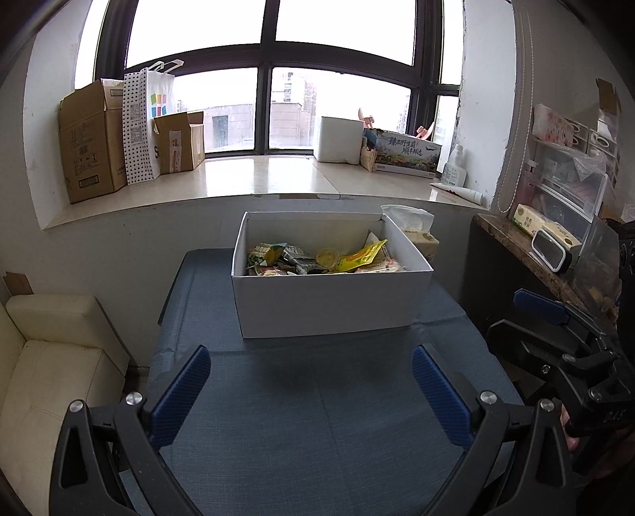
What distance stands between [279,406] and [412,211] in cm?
46.3

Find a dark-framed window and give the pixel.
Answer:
(264, 79)

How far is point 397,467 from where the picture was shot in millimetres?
212

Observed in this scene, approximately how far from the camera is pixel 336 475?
0.677 ft

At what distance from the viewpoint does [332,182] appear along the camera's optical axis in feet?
2.029

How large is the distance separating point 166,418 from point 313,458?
0.232m

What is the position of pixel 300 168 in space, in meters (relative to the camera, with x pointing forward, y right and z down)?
(0.740, -0.042, -0.347)

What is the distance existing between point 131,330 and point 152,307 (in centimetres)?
17.5

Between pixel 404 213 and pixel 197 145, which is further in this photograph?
pixel 197 145

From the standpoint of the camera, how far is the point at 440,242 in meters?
0.691

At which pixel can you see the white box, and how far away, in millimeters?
(329, 305), 339 millimeters

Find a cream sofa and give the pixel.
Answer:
[51, 357]

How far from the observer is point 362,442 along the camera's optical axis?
9.51 inches

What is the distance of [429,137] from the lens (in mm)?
829

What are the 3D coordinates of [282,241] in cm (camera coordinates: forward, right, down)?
(48.7, -6.2, -6.9)

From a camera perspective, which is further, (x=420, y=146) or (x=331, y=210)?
(x=420, y=146)

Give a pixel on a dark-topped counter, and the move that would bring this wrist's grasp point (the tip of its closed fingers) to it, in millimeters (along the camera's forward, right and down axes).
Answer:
(516,246), offset (361, 555, -114)

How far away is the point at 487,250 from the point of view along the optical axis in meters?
0.757

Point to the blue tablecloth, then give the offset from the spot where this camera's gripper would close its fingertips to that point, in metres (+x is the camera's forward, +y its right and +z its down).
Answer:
(317,416), offset (0.138, 0.006, 0.142)

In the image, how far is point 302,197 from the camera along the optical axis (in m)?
0.533

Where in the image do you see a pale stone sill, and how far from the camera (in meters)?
[257,178], 0.614 meters

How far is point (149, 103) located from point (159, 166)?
0.781 ft

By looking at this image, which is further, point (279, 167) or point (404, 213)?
point (279, 167)
